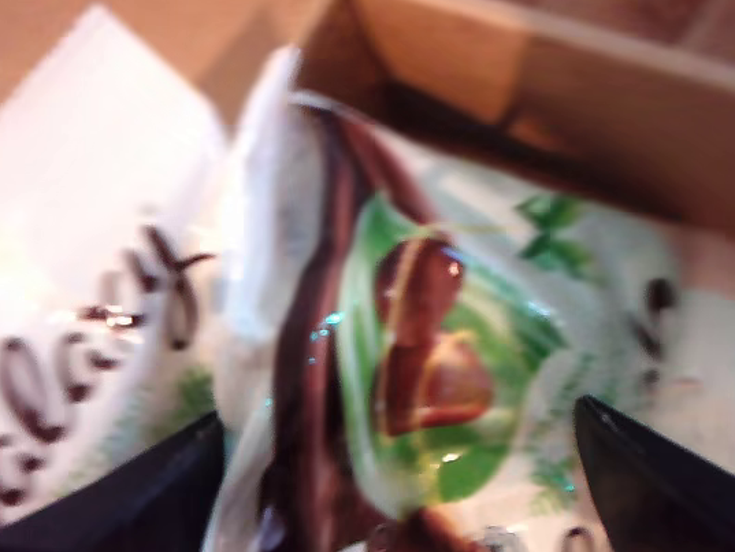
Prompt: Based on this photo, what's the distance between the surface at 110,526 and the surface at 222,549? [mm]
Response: 37 mm

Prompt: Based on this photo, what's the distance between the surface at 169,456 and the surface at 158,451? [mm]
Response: 4 mm

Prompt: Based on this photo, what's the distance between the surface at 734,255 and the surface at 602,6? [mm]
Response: 100 mm

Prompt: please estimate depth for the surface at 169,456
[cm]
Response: 10.6 cm

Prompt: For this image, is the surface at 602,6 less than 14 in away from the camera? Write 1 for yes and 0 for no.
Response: 1

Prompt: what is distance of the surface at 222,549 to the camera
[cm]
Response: 11.7 cm

